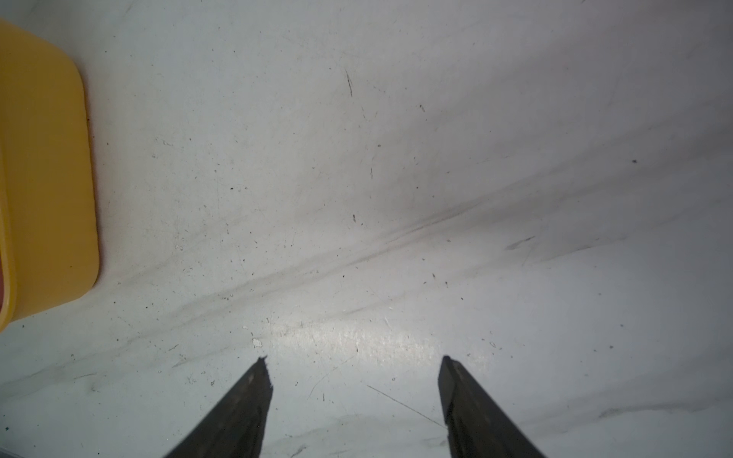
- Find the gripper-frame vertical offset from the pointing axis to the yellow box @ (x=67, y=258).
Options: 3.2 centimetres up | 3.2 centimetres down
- 3.2 centimetres down
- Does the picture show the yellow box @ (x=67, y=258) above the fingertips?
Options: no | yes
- yes
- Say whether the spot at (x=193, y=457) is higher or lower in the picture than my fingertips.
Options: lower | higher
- lower
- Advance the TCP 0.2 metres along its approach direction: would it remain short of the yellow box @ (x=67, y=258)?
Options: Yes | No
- No
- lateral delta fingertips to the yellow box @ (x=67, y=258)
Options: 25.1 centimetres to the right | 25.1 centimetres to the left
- 25.1 centimetres to the left
